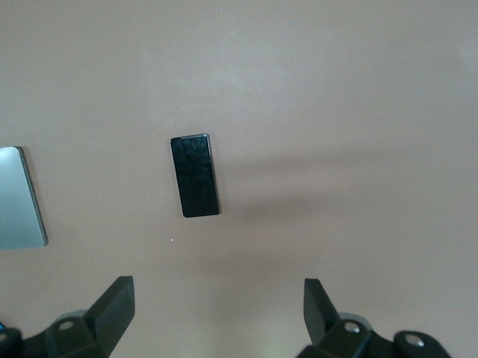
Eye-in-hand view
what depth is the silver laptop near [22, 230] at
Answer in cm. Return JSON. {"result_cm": 60.3}
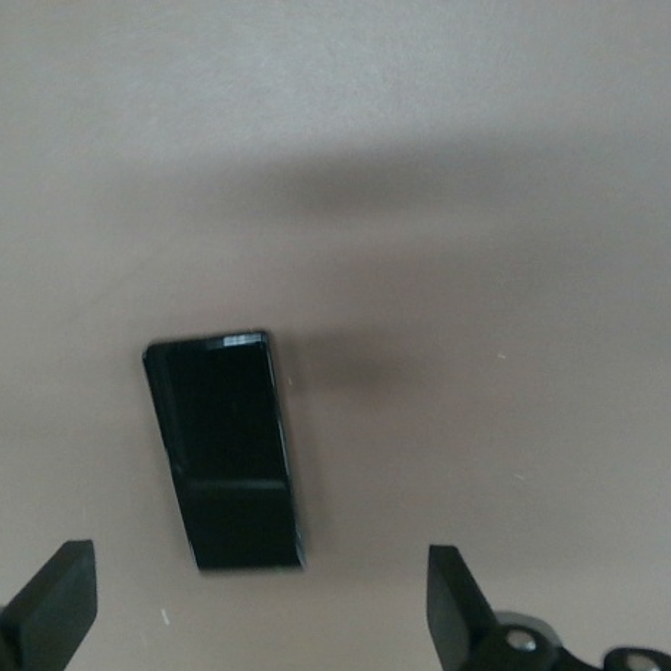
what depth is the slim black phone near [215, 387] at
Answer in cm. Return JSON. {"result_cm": 31.9}
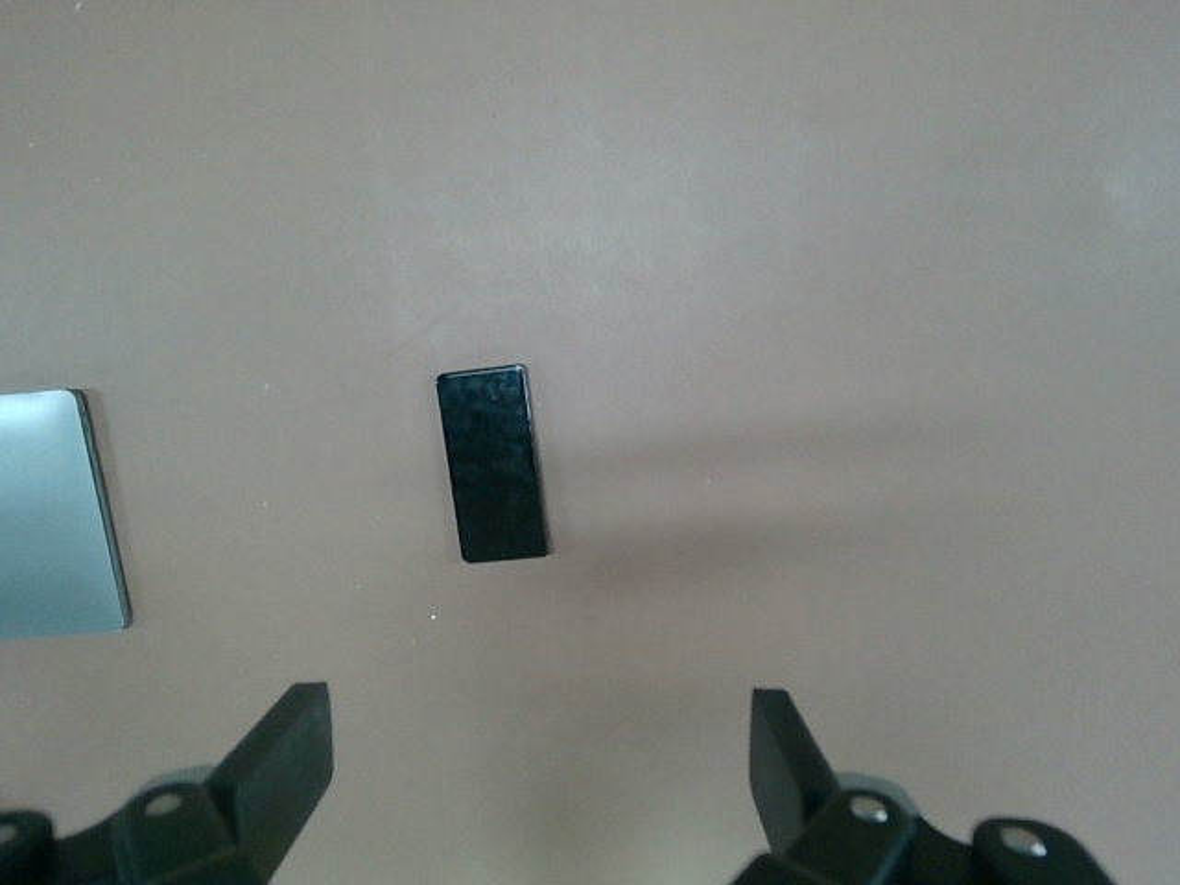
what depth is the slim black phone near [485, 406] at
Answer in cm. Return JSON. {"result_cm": 57.3}
